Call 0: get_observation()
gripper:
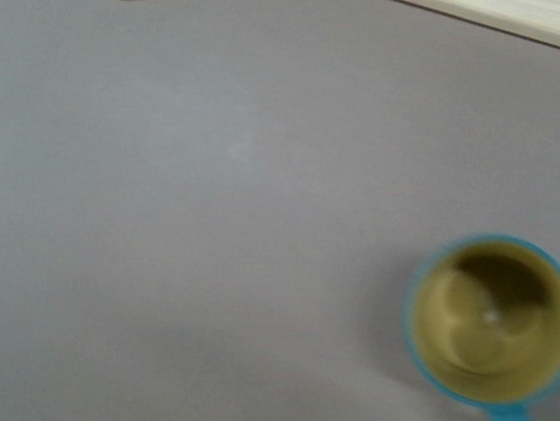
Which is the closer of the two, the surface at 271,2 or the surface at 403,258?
Looks like the surface at 403,258.

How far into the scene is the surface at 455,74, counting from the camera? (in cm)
37.9 centimeters.

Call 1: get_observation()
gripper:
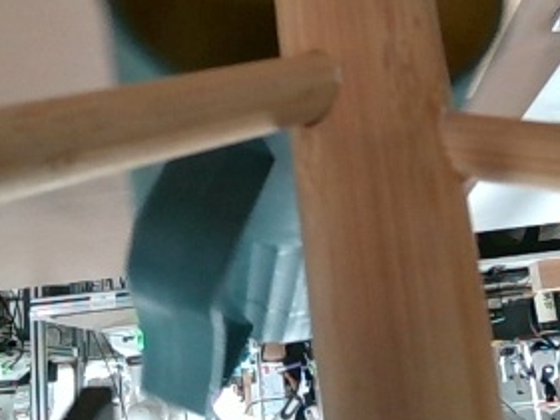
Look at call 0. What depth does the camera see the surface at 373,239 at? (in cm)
I'd say 37.5 centimeters.

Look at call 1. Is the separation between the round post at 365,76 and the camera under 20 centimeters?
Yes

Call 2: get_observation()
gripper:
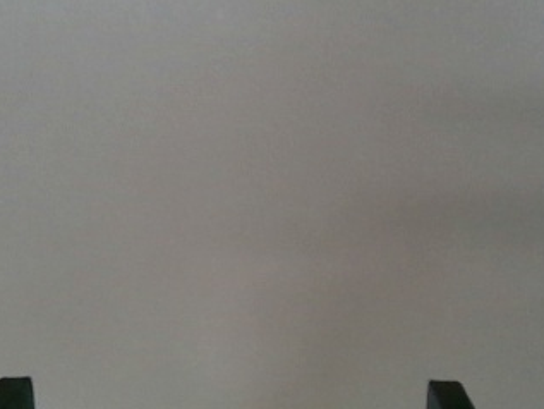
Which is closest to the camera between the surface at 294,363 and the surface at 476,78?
The surface at 476,78 is nearer the lens.

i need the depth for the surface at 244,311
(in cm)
Roughly 69.5 centimeters from the viewpoint.

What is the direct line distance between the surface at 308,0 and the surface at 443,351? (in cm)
Looks like 37.8 centimeters.

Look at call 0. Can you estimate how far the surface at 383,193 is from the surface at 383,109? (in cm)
It's about 6.0 centimeters.

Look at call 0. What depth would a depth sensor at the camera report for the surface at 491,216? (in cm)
Around 35.3 centimeters.

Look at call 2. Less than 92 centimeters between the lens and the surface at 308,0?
Yes

